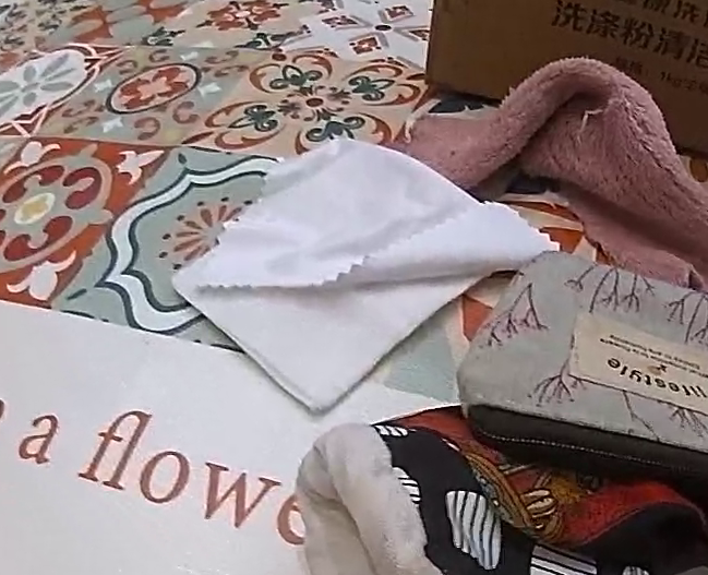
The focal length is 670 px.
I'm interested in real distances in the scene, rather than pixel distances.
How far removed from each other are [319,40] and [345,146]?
0.138 metres

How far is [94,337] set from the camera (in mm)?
215

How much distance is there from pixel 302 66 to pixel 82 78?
128 millimetres

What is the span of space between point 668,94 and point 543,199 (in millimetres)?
84

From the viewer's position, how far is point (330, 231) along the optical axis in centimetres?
22.9

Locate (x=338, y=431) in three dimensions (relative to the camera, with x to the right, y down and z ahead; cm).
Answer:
(-0.3, 2.9, 13.3)

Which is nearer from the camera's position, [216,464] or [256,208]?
[216,464]

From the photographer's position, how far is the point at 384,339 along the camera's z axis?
0.202 metres

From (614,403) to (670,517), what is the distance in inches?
1.20

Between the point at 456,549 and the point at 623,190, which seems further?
the point at 623,190

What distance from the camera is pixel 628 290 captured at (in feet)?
0.603

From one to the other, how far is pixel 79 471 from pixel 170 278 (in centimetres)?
7.7

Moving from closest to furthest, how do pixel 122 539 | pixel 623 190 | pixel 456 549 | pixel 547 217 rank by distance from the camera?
1. pixel 456 549
2. pixel 122 539
3. pixel 623 190
4. pixel 547 217

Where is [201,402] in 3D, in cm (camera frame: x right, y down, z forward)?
(-4.6, 3.2, 19.5)

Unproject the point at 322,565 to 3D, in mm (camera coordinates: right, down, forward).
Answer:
(-8, 59, 135)

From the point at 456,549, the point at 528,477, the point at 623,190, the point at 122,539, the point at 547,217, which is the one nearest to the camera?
the point at 456,549

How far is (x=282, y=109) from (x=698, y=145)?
0.633 feet

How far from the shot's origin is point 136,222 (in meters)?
0.255

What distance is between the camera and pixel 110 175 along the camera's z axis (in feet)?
0.916

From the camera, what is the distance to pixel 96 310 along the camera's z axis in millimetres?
224

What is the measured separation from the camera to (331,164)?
252 millimetres

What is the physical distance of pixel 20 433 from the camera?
190 millimetres

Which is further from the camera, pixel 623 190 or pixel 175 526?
pixel 623 190
